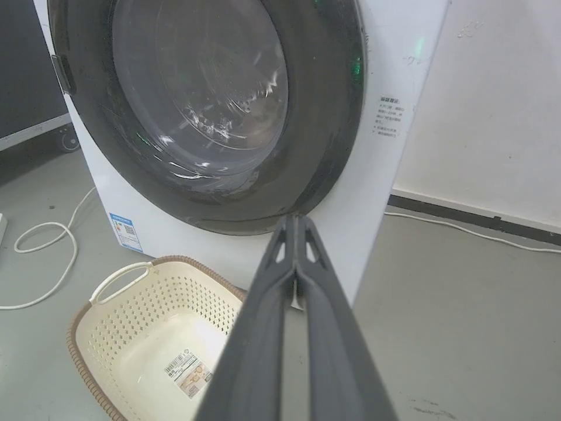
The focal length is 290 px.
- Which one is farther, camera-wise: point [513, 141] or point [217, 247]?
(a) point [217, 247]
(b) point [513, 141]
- (b)
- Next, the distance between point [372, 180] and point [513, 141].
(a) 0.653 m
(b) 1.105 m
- (a)
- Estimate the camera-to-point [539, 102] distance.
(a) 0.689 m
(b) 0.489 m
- (a)
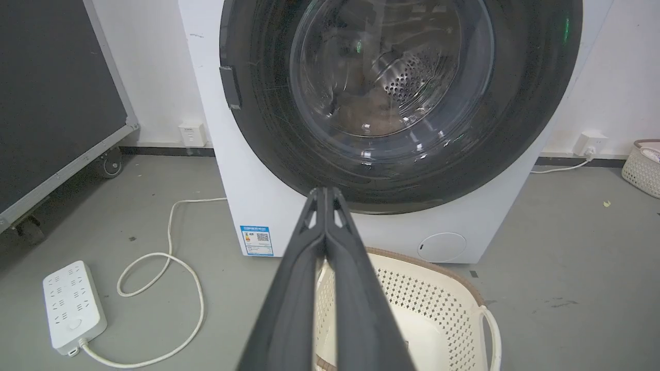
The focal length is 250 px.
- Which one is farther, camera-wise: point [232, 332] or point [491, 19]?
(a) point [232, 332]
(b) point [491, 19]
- (a)
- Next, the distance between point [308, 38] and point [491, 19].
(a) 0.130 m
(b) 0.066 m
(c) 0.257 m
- (c)
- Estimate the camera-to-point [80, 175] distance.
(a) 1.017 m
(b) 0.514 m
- (a)
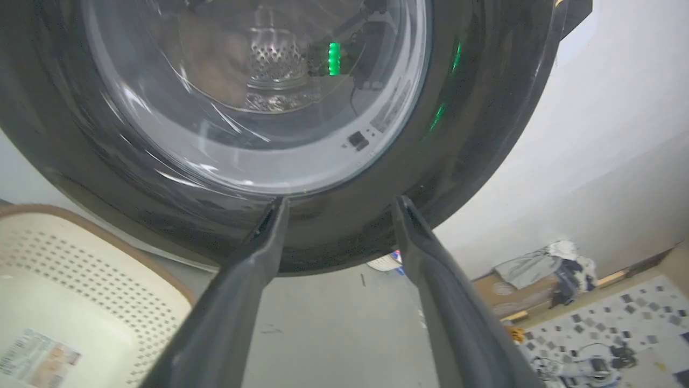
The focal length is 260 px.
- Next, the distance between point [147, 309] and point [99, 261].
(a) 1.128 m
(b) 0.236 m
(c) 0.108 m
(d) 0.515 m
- (c)
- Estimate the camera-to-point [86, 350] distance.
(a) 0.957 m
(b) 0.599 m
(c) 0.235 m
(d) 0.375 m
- (d)
